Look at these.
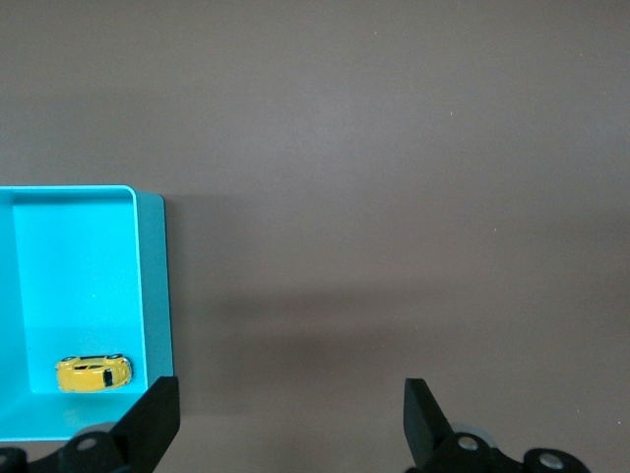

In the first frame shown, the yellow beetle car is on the left.
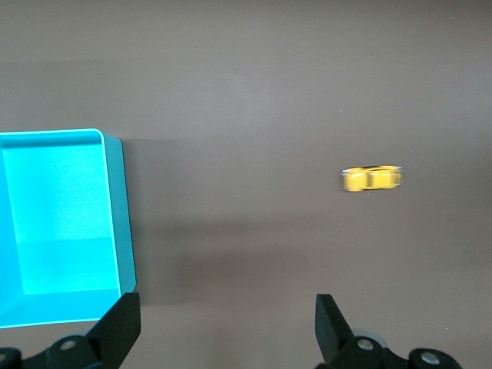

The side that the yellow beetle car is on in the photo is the right.
